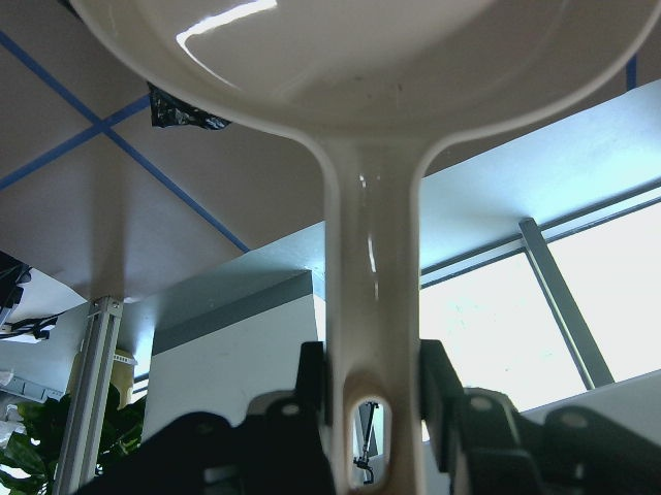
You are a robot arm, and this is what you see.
Estimate the distance from the camera to point (5, 168). -> About 0.480 m from the camera.
Estimate the distance from the camera to point (362, 113). -> About 0.180 m from the camera.
Estimate the distance from the camera to point (345, 315). -> About 0.142 m from the camera.
Estimate the distance from the camera to point (203, 79). -> About 0.171 m from the camera.
Estimate the distance from the camera to point (331, 112). -> About 0.178 m from the camera.
